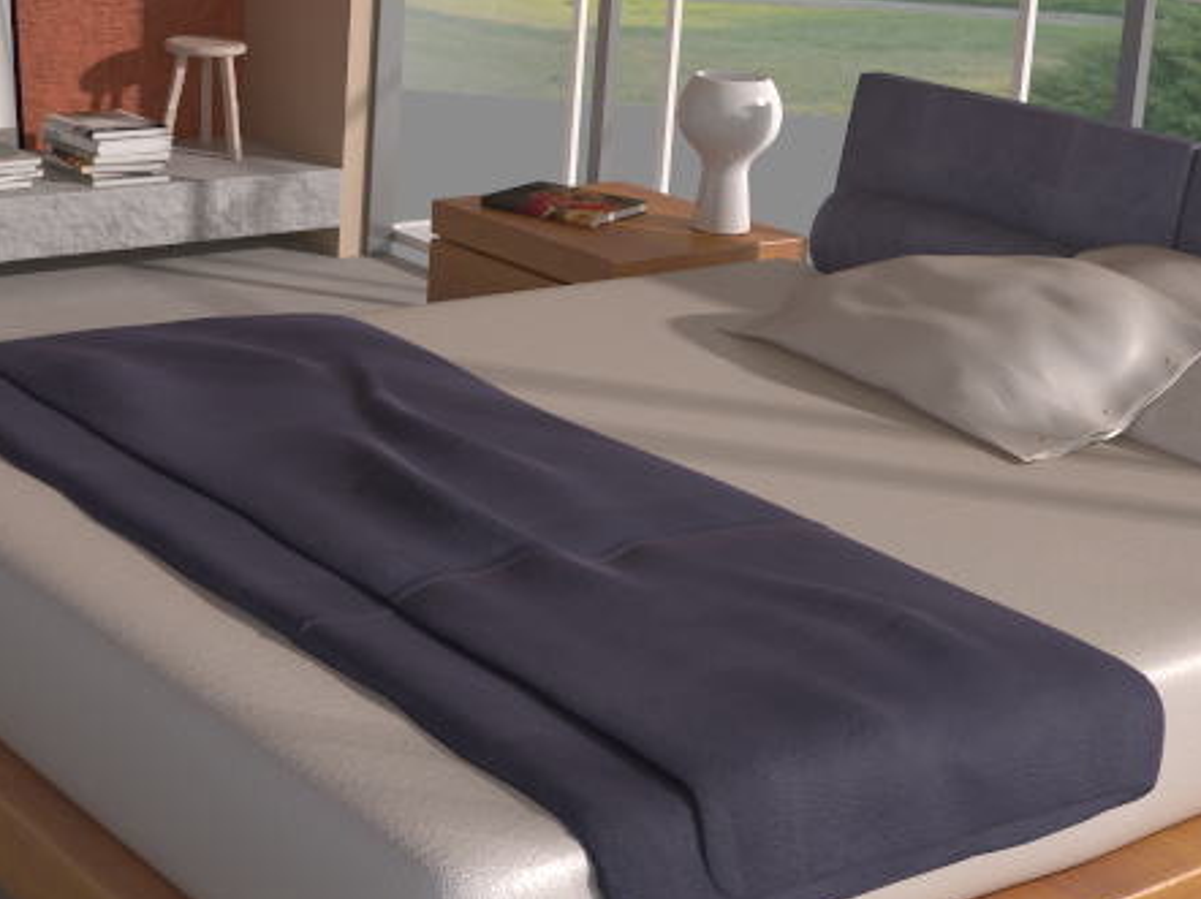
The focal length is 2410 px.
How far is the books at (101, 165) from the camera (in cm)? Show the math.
Endpoints: (49, 158), (169, 166)
True span ≈ 34.2 cm
Span in the image = sqrt((169 - 49)^2 + (166 - 158)^2) = 120 px
Depth = focal length * true span / span in the image = 2410 * 34.2 / 120 = 686.9 cm
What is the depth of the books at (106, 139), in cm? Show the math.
Endpoints: (41, 134), (171, 144)
True span ≈ 37.4 cm
Span in the image = sqrt((171 - 41)^2 + (144 - 134)^2) = 130 px
Depth = focal length * true span / span in the image = 2410 * 37.4 / 130 = 693.3 cm
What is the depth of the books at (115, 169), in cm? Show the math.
Endpoints: (49, 164), (170, 174)
True span ≈ 34.8 cm
Span in the image = sqrt((170 - 49)^2 + (174 - 164)^2) = 121 px
Depth = focal length * true span / span in the image = 2410 * 34.8 / 121 = 693.1 cm
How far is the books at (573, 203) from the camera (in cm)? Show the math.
Endpoints: (484, 196), (644, 212)
True span ≈ 35.8 cm
Span in the image = sqrt((644 - 484)^2 + (212 - 196)^2) = 161 px
Depth = focal length * true span / span in the image = 2410 * 35.8 / 161 = 535.9 cm
